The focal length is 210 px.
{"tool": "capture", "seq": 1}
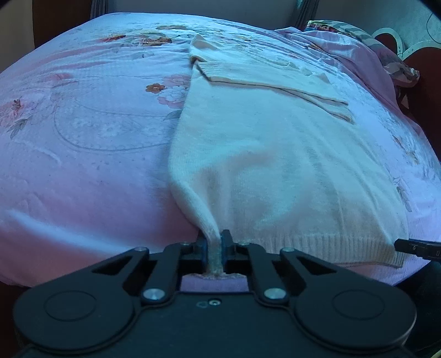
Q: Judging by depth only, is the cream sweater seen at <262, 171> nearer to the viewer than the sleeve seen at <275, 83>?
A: Yep.
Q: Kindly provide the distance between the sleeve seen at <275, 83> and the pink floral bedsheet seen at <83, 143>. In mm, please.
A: Looks like 349mm.
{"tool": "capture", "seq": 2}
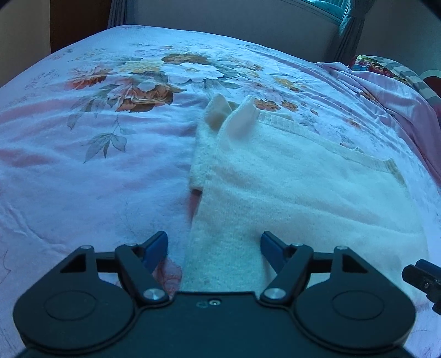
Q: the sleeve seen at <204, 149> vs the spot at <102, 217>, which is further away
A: The sleeve seen at <204, 149> is deeper.
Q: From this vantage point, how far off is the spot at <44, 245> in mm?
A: Close to 127mm.
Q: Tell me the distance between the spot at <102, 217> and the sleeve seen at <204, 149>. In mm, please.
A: Around 124mm, point to point.
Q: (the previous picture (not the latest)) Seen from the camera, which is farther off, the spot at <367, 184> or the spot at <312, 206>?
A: The spot at <367, 184> is farther.
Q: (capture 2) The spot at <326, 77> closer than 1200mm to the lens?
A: Yep.
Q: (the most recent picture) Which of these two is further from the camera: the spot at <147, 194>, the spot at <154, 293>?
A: I think the spot at <147, 194>.
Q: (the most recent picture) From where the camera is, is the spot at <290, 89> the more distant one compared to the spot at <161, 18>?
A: Nope.
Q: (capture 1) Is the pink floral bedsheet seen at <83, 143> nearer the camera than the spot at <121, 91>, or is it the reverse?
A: Looks like the pink floral bedsheet seen at <83, 143>.
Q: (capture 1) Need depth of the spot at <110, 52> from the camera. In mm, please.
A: Roughly 368mm from the viewpoint.
